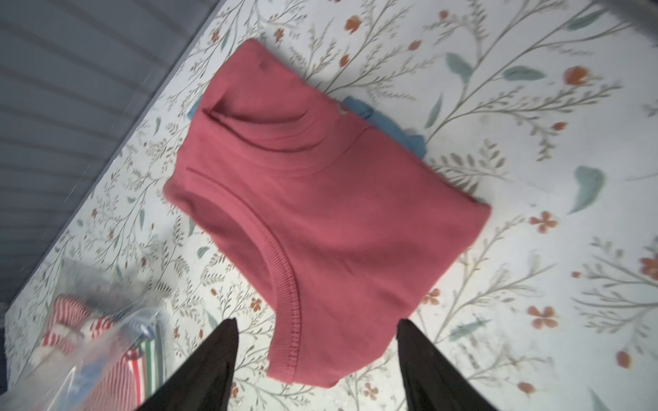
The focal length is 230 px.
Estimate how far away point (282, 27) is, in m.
0.256
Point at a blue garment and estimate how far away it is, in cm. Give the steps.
Pixel: (391, 125)
Edges: (347, 96), (426, 151)
Apparent size = √((426 - 347)² + (151 - 96)²) = 96 px
True size ≈ 8.5 cm
Depth = focal length × true size / apparent size = 230 × 8.5 / 96 = 20.4 cm
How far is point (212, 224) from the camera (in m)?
0.232
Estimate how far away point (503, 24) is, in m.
0.165
